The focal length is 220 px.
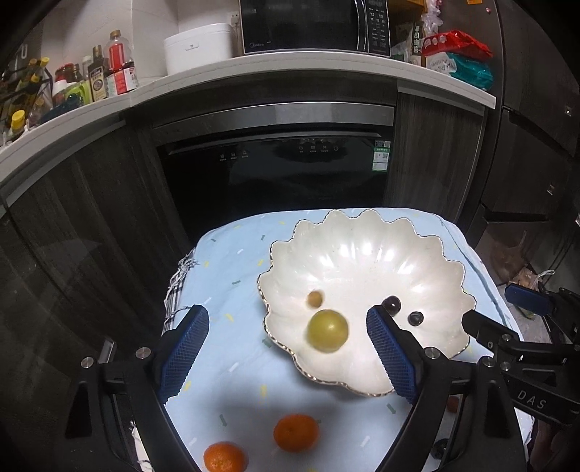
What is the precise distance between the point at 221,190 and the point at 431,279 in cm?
50.4

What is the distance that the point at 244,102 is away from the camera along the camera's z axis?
394 millimetres

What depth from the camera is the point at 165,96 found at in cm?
35.5

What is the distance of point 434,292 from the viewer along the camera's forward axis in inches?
10.71

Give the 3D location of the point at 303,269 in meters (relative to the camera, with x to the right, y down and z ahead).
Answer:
(0.022, 0.031, 0.321)

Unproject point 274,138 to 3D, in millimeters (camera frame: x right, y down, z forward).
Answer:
(-31, -244, 456)

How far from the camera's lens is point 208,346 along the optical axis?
26.0 cm

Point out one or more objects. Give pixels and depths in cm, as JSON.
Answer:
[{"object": "plaid cloth", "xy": [178, 287], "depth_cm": 33.2}, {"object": "light blue cloth", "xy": [232, 276], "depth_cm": 34.8}, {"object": "small brown fruit", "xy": [314, 298], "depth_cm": 30.1}, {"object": "white counter", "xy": [253, 63], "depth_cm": 31.3}, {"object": "blurred yellow-green round fruit", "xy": [328, 330], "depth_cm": 22.8}, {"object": "dark built-in appliance", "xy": [276, 182], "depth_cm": 53.5}]

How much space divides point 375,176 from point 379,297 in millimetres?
354

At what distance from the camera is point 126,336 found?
1.176 ft

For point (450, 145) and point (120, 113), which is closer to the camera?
point (120, 113)

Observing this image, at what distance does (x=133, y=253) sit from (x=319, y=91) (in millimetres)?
543

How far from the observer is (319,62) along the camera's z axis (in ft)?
1.03

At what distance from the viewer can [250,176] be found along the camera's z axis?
0.52 m

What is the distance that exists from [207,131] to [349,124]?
31.9 cm

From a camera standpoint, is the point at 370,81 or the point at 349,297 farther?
the point at 370,81

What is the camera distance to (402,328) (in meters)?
0.26
